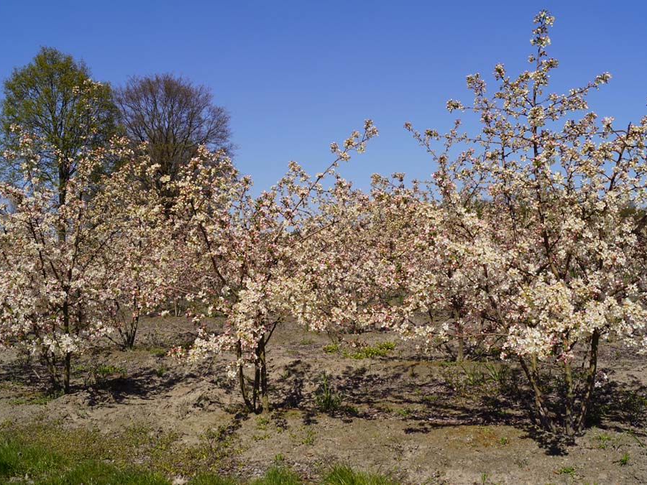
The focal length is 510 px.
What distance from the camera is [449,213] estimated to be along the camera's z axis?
6.57 m

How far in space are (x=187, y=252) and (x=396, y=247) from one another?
4811 mm

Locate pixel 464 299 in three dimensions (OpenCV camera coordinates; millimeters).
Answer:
(2113, 849, 7655)

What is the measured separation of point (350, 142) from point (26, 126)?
2544 cm

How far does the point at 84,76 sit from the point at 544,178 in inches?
1118

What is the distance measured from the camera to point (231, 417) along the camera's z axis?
8.09m

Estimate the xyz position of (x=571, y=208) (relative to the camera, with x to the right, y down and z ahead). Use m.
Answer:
(2.85, -0.39, 5.85)

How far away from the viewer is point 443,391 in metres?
8.52

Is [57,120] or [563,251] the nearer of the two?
[563,251]

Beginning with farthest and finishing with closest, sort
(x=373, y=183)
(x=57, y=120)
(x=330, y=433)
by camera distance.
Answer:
1. (x=57, y=120)
2. (x=373, y=183)
3. (x=330, y=433)

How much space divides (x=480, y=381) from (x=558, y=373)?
145 centimetres

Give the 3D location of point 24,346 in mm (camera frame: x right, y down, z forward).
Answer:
(-5444, 1897, 9399)

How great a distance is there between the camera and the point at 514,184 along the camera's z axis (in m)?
6.06

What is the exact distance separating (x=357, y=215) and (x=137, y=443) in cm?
460

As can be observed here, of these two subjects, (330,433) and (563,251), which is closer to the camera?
(563,251)

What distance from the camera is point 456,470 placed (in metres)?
5.87

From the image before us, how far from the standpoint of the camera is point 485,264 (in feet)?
19.0

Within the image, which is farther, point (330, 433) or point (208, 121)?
point (208, 121)

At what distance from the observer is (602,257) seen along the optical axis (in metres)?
5.47

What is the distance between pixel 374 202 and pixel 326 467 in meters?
3.74

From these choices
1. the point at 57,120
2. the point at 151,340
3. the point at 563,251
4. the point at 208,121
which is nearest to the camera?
the point at 563,251

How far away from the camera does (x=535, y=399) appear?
7.15 metres

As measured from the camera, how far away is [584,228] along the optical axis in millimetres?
5717
